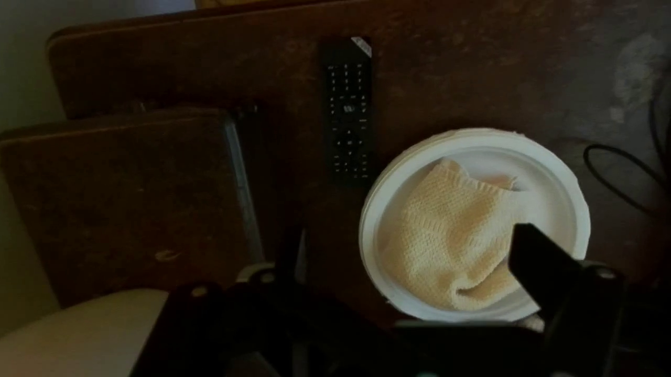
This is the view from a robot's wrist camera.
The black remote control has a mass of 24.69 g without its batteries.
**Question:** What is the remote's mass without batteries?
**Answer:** 24.69 g

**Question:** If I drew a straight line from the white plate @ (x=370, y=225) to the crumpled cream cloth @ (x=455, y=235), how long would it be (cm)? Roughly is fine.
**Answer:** Around 10 centimetres.

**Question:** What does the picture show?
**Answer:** A dim view from above of a dark wooden surface holding a remote control and a round white plate with a pale cloth on it, with dark gripper parts at the bottom.

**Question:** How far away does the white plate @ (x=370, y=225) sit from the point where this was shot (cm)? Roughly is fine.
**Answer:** Around 46 centimetres.

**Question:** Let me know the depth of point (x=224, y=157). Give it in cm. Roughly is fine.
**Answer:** Around 35 centimetres.

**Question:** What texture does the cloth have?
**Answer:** Bumpy, waffle-like weave

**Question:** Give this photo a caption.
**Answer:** A cream cloth rests on a white plate beside a black remote on a dark wooden surface.

